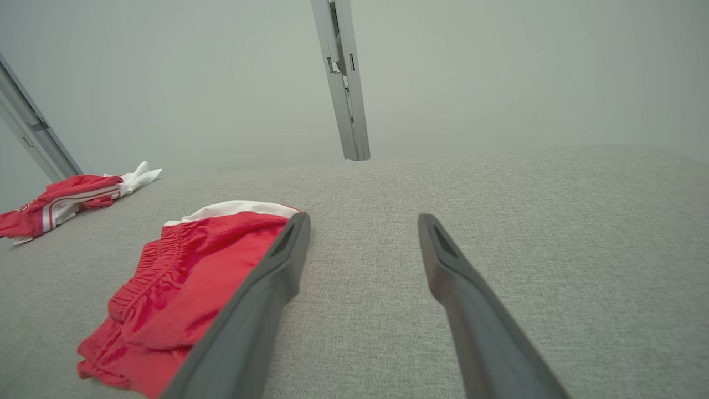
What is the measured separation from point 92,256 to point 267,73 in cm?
53.7

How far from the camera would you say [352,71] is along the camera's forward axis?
2.146 ft

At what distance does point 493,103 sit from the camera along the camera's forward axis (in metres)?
0.638

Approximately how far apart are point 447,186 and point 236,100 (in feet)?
2.108

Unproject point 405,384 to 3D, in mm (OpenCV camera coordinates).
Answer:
(31, 114, 165)

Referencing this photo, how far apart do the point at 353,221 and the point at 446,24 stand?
51.6cm

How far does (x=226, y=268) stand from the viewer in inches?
8.07

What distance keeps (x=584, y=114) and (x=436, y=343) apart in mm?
706

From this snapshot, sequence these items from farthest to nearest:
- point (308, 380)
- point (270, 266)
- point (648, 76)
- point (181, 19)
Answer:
point (181, 19) → point (648, 76) → point (308, 380) → point (270, 266)

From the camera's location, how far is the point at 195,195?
0.427 m

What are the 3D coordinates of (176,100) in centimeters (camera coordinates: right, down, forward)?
(-50.1, -27.6, 76.0)

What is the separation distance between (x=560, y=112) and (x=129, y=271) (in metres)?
0.844

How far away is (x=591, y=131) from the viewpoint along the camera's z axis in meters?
0.630

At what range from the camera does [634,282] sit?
191 millimetres

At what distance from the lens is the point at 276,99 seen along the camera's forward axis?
0.718 m

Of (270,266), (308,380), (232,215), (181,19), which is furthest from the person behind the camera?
(181,19)

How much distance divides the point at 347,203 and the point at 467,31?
49.7 cm

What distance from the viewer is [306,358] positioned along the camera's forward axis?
0.614 feet

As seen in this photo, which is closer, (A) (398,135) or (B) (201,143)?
(A) (398,135)

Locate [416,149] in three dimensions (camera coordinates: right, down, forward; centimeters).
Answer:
(16.6, -12.7, 73.0)

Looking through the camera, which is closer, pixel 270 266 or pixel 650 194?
pixel 270 266

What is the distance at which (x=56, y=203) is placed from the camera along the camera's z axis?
435 mm

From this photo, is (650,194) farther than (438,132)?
No
